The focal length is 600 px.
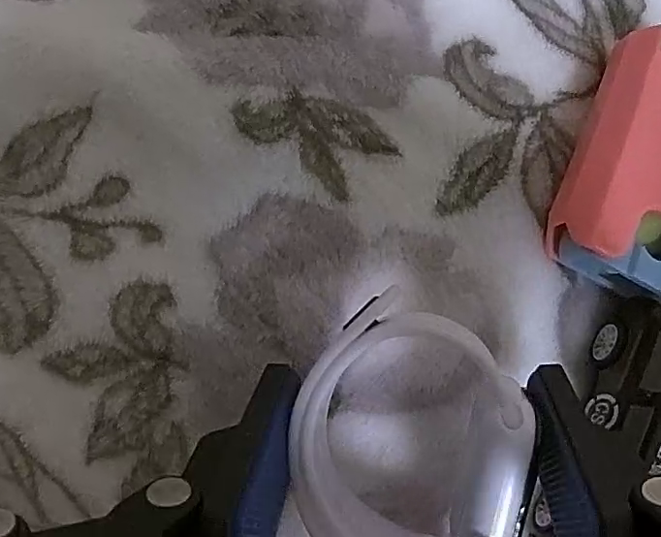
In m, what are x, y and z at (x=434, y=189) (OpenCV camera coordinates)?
(0.025, -0.019, 0.140)

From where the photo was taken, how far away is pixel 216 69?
133 mm

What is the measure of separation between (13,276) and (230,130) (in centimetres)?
6.2

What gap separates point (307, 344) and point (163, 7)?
0.300 feet

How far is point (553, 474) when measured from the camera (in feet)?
0.303

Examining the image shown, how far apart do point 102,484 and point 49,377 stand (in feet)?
0.087

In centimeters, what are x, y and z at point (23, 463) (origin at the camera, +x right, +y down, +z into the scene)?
(-7.3, 4.6, 12.1)

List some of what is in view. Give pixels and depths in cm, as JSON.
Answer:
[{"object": "floral blanket", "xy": [121, 47], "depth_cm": 13.1}, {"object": "white smartwatch", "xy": [412, 484], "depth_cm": 13.0}]

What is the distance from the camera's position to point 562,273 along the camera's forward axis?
0.460 ft

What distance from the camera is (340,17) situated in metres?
0.142

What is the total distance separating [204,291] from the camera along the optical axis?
0.430 feet

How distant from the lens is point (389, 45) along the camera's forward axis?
5.62 inches

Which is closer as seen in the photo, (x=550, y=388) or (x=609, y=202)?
(x=550, y=388)

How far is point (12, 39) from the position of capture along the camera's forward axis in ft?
0.417

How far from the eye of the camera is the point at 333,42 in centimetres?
14.1

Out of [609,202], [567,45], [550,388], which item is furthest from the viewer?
[567,45]

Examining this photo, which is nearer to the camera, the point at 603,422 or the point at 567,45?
the point at 603,422

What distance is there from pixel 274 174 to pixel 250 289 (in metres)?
0.027
